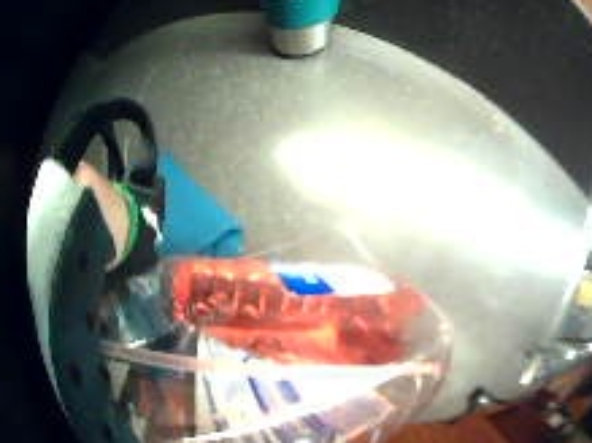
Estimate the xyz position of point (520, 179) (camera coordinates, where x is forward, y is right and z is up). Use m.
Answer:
(0.218, 0.345, 0.077)

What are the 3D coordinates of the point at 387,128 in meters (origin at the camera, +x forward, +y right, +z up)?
(0.242, 0.105, 0.118)

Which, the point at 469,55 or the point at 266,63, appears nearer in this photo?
the point at 469,55

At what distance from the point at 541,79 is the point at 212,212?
0.44 meters

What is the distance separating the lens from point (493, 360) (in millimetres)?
248

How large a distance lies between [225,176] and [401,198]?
0.717 feet

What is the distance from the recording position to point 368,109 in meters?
0.24

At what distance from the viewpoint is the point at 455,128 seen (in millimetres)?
229

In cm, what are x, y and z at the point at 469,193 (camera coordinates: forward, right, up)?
(23.5, 23.0, 4.3)

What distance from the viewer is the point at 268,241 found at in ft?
0.88

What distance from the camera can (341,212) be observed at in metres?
0.26

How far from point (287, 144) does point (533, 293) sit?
1.659ft

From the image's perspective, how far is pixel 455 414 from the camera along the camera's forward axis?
0.26m

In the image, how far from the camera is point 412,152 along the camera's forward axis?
241 mm

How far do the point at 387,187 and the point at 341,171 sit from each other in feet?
0.19

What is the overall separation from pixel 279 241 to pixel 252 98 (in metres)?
0.18

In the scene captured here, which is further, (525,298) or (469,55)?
(525,298)

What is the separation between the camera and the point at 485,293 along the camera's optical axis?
24.2 centimetres

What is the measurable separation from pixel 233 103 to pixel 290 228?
0.18m

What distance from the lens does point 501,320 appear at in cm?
24.0
